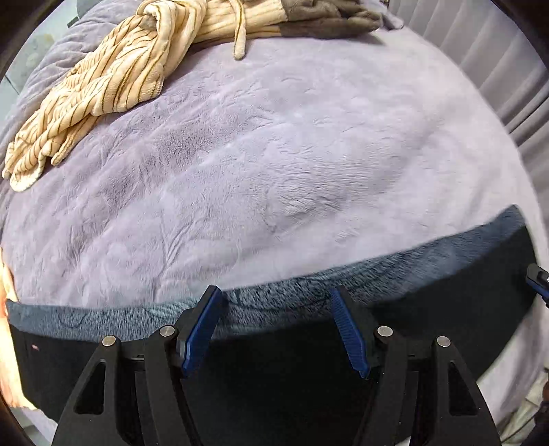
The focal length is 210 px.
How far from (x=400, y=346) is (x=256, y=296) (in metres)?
0.120

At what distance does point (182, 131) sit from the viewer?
207 millimetres

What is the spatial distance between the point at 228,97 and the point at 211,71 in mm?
98

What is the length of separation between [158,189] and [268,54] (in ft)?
0.956

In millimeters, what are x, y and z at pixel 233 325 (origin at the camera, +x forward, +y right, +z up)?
(150, -33, -71)

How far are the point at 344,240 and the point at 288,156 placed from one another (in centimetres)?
9.5

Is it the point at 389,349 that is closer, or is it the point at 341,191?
the point at 389,349

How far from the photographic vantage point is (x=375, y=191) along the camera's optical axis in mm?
197

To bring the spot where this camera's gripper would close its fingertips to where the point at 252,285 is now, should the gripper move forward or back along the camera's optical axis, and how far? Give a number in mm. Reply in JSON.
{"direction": "forward", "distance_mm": 38}

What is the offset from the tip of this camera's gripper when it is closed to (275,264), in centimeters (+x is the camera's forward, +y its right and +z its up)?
(4.4, 0.0, 0.9)

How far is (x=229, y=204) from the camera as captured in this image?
185 mm

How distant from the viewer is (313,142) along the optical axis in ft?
0.658

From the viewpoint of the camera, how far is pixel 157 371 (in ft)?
0.168

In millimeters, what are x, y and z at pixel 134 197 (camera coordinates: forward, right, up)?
(188, -153, 39)

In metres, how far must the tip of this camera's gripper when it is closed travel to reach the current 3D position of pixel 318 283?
0.049

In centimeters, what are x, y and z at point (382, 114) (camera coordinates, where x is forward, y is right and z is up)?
(21.8, 13.6, 15.4)

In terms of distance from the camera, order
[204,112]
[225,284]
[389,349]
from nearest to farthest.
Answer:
[389,349]
[225,284]
[204,112]

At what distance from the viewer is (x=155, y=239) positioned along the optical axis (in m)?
0.180

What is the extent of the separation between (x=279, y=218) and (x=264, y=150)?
0.071 metres

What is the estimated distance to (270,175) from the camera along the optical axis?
0.191 metres

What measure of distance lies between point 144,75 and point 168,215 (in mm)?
233

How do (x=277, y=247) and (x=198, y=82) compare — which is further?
(x=198, y=82)

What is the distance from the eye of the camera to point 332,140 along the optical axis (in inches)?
7.96

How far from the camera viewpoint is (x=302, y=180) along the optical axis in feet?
0.626

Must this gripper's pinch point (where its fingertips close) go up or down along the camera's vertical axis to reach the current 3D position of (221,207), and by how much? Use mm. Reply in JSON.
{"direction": "up", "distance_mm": 58}

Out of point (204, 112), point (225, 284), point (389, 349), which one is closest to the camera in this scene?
point (389, 349)
